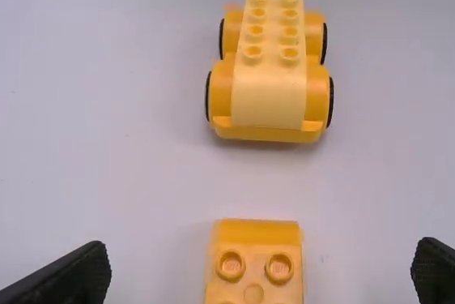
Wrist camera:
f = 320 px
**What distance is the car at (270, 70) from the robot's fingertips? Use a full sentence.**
The separation between the fingertips and the car at (270, 70) measures 0.078 metres.

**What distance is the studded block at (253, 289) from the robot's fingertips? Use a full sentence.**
The separation between the fingertips and the studded block at (253, 289) measures 0.012 metres.

